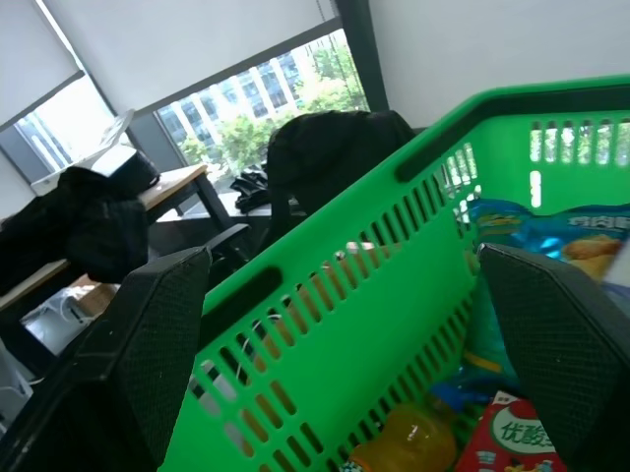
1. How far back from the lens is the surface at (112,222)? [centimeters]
Roughly 92.3 centimeters.
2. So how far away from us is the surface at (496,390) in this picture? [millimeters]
Roughly 274 millimeters.
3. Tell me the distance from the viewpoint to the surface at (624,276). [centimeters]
Roughly 24.0 centimeters.
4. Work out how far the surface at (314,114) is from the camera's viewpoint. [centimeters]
Roughly 86.2 centimeters.
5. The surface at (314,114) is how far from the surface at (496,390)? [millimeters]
Roughly 715 millimeters.
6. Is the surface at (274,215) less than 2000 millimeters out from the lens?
Yes.
